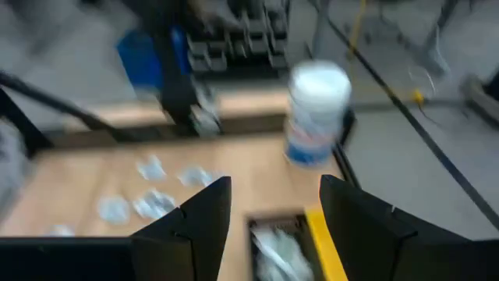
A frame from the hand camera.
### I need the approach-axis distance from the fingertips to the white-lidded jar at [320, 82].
39.8 cm

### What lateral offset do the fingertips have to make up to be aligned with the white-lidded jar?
right: 12.3 cm

